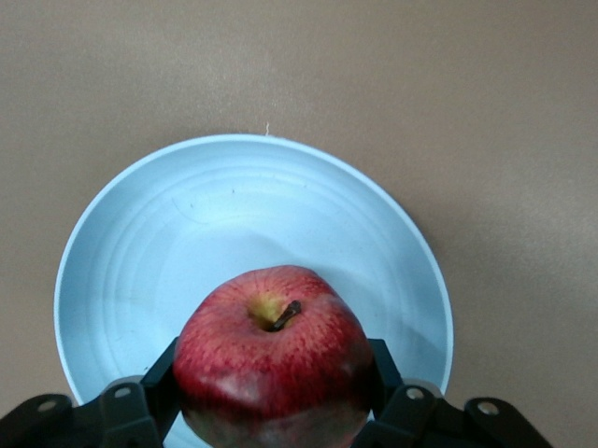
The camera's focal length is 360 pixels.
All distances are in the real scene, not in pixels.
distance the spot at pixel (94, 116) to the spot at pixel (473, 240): 8 inches
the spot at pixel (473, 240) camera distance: 7 inches
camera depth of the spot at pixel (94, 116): 7 inches
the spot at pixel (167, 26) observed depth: 7 inches
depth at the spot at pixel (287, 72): 7 inches
